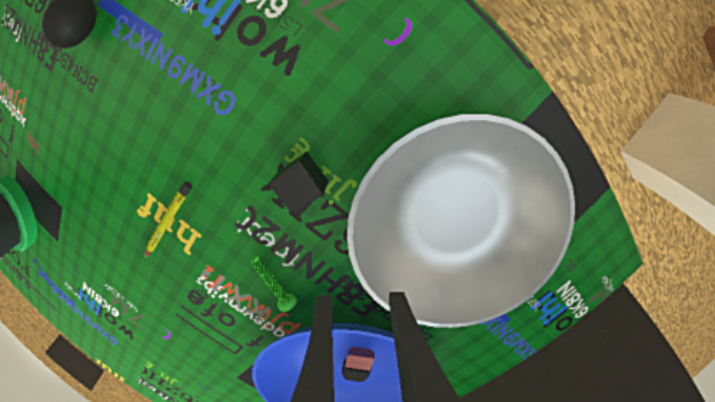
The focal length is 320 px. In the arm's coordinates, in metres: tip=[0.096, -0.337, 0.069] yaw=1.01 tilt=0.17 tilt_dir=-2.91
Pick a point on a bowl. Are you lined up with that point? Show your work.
Bowl: pixel (462, 219)
Going straight down, the gripper lands at: (364, 228)
Gap right in the picture ~ 0.063 m
Gap up in the picture ~ -0.003 m
Picture right, in the arm's axes = (cos(yaw), sin(yaw)) = (cos(1.01), sin(1.01)) = (0.532, 0.847)
Picture up, in the arm's axes = (-sin(yaw), cos(yaw)) = (-0.847, 0.532)
Move = gap right * picture right + gap up * picture up = 0.063 * (0.532, 0.847) + (-0.003) * (-0.847, 0.532) = (0.036, 0.052) m
Goal = tip + move = (0.096, -0.337) + (0.036, 0.052) = (0.132, -0.285) m
Distance to move = sqrt(0.036**2 + 0.052**2) = 0.063 m
Lined up (within 0.02 m)? 0.063 >= 0.02, so no
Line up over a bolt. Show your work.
Bolt: pixel (269, 278)
Going straight down, the gripper lands at: (364, 228)
Gap right in the picture ~ -0.069 m
Gap up in the picture ~ -0.050 m
Picture right, in the arm's axes = (cos(yaw), sin(yaw)) = (cos(1.01), sin(1.01)) = (0.532, 0.847)
Picture up, in the arm's axes = (-sin(yaw), cos(yaw)) = (-0.847, 0.532)
Move = gap right * picture right + gap up * picture up = -0.069 * (0.532, 0.847) + (-0.050) * (-0.847, 0.532) = (0.006, -0.085) m
Goal = tip + move = (0.096, -0.337) + (0.006, -0.085) = (0.102, -0.422) m
Distance to move = sqrt(0.006**2 + (-0.085)**2) = 0.085 m
Already lined up (within 0.02 m)? 0.085 >= 0.02, so no
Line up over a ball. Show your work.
Ball: pixel (69, 19)
Going straight down, the gripper lands at: (364, 228)
Gap right in the picture ~ -0.183 m
Gap up in the picture ~ 0.153 m
Picture right, in the arm's axes = (cos(yaw), sin(yaw)) = (cos(1.01), sin(1.01)) = (0.532, 0.847)
Picture up, in the arm's axes = (-sin(yaw), cos(yaw)) = (-0.847, 0.532)
Move = gap right * picture right + gap up * picture up = -0.183 * (0.532, 0.847) + 0.153 * (-0.847, 0.532) = (-0.227, -0.074) m
Goal = tip + move = (0.096, -0.337) + (-0.227, -0.074) = (-0.131, -0.411) m
Distance to move = sqrt((-0.227)**2 + (-0.074)**2) = 0.239 m
Already lined up (within 0.02 m)? 0.239 >= 0.02, so no
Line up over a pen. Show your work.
Pen: pixel (169, 216)
Going straight down, the gripper lands at: (364, 228)
Gap right in the picture ~ -0.144 m
Gap up in the picture ~ -0.003 m
Picture right, in the arm's axes = (cos(yaw), sin(yaw)) = (cos(1.01), sin(1.01)) = (0.532, 0.847)
Picture up, in the arm's axes = (-sin(yaw), cos(yaw)) = (-0.847, 0.532)
Move = gap right * picture right + gap up * picture up = -0.144 * (0.532, 0.847) + (-0.003) * (-0.847, 0.532) = (-0.074, -0.124) m
Goal = tip + move = (0.096, -0.337) + (-0.074, -0.124) = (0.022, -0.461) m
Distance to move = sqrt((-0.074)**2 + (-0.124)**2) = 0.144 m
Already lined up (within 0.02 m)? 0.144 >= 0.02, so no
